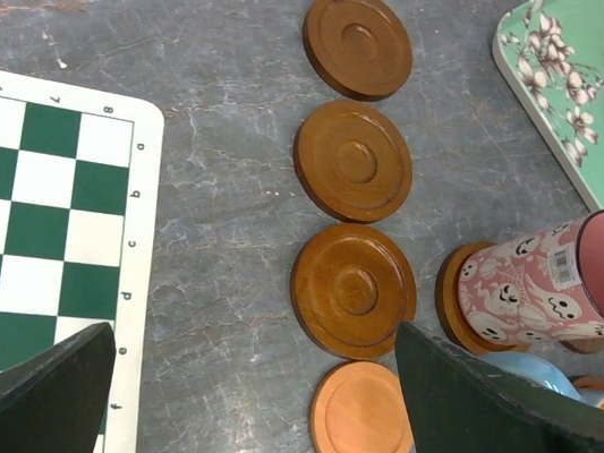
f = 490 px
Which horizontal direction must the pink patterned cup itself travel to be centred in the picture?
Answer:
left
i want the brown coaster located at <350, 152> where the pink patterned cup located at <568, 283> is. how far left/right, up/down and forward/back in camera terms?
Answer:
right 12.6 centimeters; down 11.1 centimeters; back 9.9 centimeters
